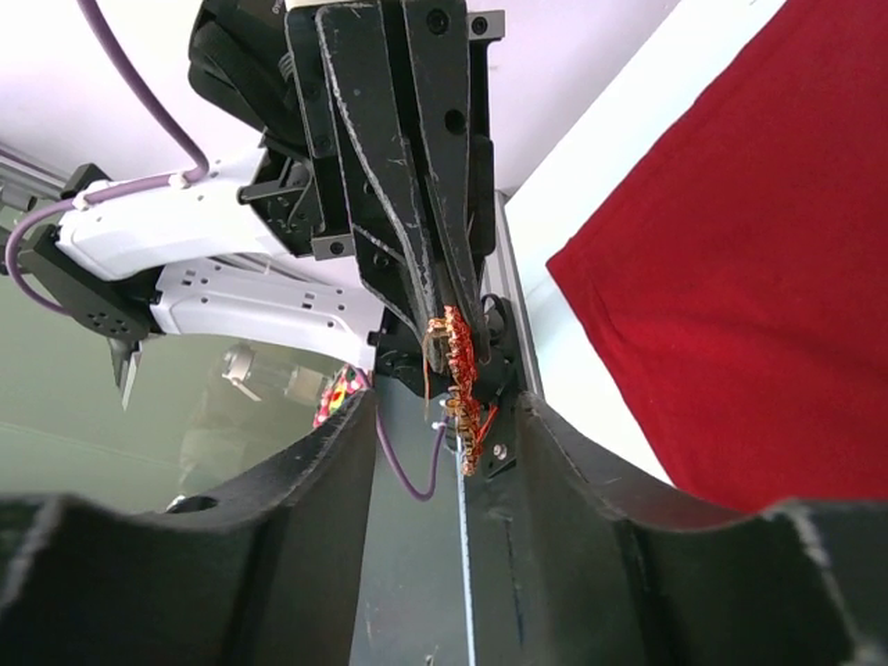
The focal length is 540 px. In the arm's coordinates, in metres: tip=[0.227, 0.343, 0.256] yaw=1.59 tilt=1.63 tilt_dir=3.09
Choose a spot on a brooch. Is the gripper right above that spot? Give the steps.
Brooch: at (455, 358)
Spot straight below the gripper: (859, 582)
Gap right in the image: about -0.006 m
Gap up in the image: about 0.023 m
Image right, in the arm's axes = (cos(yaw), sin(yaw)) = (cos(1.59), sin(1.59)) = (-0.019, 1.000)
Image up, in the arm's axes = (-sin(yaw), cos(yaw)) = (-1.000, -0.019)
Move = gap right * image right + gap up * image up = -0.006 * (-0.019, 1.000) + 0.023 * (-1.000, -0.019) = (-0.023, -0.006) m
New position = tip + move = (0.227, 0.343) + (-0.023, -0.006) = (0.204, 0.337) m
Distance to move = sqrt((-0.023)^2 + (-0.006)^2) = 0.024 m
Lined up (within 0.02 m)? 0.024 >= 0.02, so no
